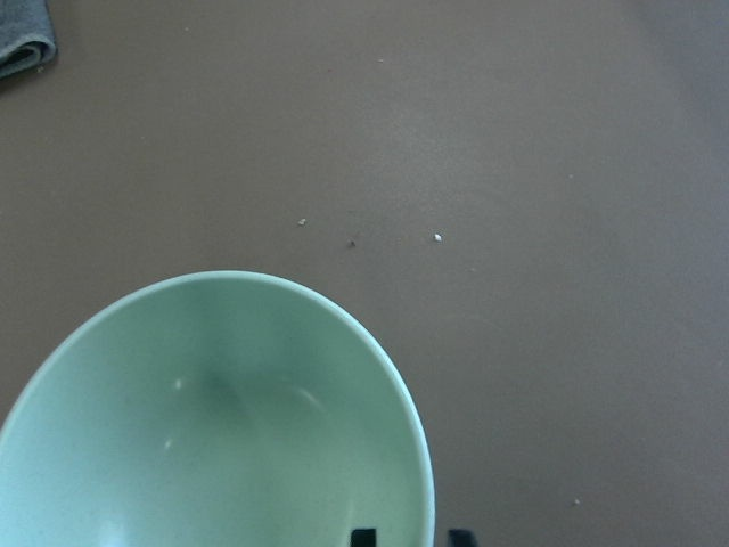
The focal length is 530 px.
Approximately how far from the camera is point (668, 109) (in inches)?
9.12

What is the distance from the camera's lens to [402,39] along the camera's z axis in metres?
0.268

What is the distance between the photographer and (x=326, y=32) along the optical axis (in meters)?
0.277

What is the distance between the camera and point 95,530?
17.9 cm

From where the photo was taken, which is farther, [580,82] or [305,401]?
[580,82]

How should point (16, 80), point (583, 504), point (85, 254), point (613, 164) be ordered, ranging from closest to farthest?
1. point (583, 504)
2. point (613, 164)
3. point (85, 254)
4. point (16, 80)

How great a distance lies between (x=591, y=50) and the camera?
9.81 inches

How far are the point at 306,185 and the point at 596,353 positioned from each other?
0.466ft

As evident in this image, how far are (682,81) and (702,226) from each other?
0.072 m

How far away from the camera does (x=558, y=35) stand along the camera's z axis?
255 mm

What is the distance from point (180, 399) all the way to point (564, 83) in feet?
0.710

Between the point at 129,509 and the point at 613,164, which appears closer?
the point at 129,509

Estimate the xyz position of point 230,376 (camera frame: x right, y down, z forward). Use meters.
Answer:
(-0.052, 0.041, 0.204)

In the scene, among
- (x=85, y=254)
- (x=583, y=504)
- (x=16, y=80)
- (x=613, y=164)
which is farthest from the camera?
(x=16, y=80)

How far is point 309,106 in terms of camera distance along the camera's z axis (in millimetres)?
261

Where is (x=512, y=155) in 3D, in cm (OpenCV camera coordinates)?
(6.5, -5.2, 23.5)

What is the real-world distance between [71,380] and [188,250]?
83mm

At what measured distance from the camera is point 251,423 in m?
0.204

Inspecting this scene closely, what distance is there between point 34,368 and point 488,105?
0.773 ft

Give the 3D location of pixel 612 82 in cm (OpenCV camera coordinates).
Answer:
(11.3, -8.7, 24.1)

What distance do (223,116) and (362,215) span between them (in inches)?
3.70

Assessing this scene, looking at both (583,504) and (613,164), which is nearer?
(583,504)

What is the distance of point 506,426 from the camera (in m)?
0.194
